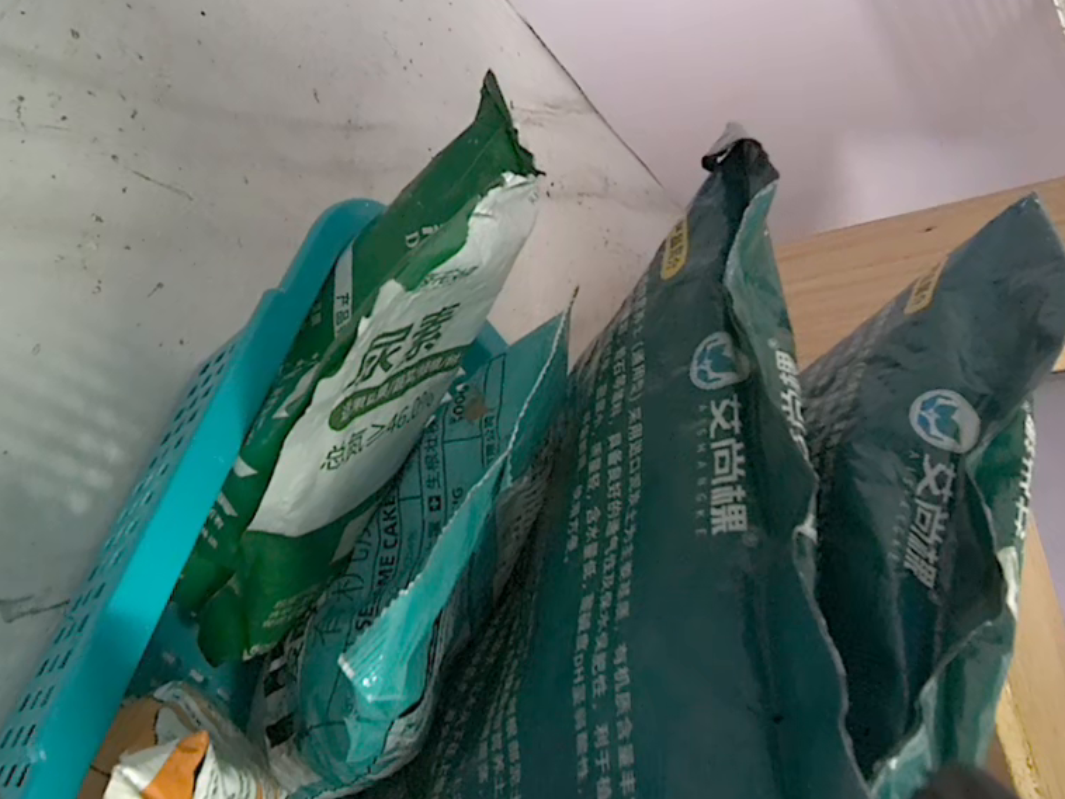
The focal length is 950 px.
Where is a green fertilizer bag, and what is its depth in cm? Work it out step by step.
Pixel: (257, 577)
Edges: (214, 660), (507, 108)
Span in pixels = sqrt((507 - 214)^2 + (660 - 108)^2) = 625 px
Actual span ≈ 21.6 cm
Distance = focal length * actual span / span in pixels = 950 * 21.6 / 625 = 32.8 cm
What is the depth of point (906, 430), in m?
0.268
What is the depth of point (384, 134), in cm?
52.4
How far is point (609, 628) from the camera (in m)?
0.233
